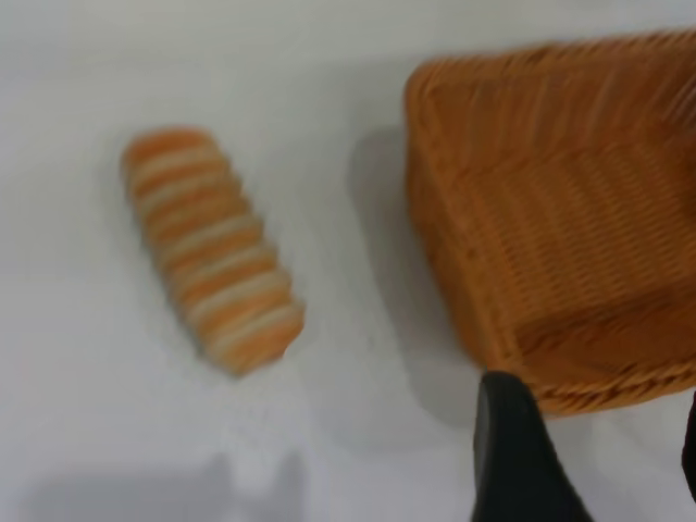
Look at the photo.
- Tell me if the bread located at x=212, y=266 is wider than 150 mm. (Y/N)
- N.
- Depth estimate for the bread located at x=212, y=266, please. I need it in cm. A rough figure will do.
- Around 35 cm.
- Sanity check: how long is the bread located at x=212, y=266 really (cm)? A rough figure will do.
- Around 14 cm.
